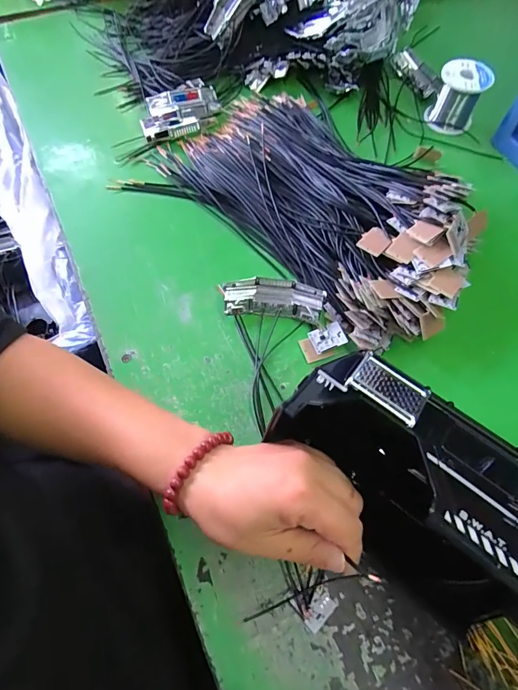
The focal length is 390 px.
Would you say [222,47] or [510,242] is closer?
[510,242]

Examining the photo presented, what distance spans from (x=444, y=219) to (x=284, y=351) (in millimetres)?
198

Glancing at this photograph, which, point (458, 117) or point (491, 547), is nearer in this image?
point (491, 547)

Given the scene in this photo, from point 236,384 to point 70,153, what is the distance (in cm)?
39.1

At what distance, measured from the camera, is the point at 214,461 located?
0.833 ft

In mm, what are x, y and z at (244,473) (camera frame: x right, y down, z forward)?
(-9, 80, 241)

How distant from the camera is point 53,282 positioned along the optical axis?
0.461 m

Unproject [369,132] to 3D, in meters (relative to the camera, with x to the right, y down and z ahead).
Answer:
(0.147, -0.284, 0.521)

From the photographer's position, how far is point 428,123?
0.532 metres

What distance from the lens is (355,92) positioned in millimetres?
546

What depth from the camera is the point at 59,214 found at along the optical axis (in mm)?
447

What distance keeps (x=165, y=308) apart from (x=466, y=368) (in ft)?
1.004

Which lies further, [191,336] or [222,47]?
[222,47]

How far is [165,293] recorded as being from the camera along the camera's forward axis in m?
0.413

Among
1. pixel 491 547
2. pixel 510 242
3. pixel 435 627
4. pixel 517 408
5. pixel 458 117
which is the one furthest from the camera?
pixel 458 117

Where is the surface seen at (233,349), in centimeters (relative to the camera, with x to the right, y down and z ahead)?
(-2.5, 0.5, 38.2)

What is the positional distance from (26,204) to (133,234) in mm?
168

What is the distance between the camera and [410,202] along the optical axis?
1.287ft

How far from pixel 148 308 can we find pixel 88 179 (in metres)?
0.201

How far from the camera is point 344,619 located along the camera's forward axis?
0.290 metres

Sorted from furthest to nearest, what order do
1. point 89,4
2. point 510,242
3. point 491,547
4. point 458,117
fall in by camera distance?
point 89,4 → point 458,117 → point 510,242 → point 491,547

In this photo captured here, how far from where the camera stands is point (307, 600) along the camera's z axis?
0.952ft

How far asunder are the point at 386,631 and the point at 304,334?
24.8 centimetres
